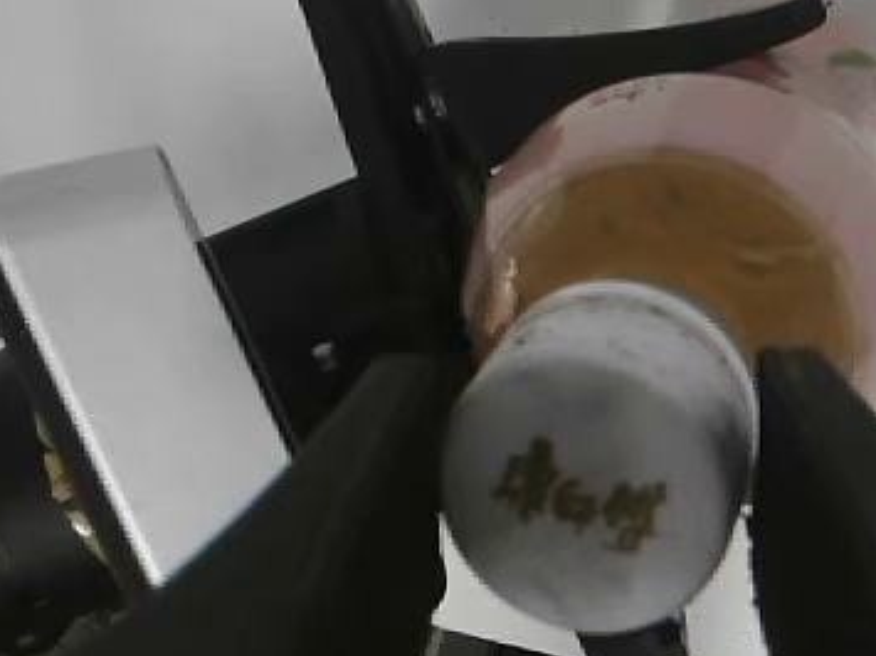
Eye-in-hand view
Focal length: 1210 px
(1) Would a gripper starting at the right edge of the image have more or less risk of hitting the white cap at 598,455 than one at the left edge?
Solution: more
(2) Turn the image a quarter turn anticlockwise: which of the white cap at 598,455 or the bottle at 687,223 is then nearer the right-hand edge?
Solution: the white cap
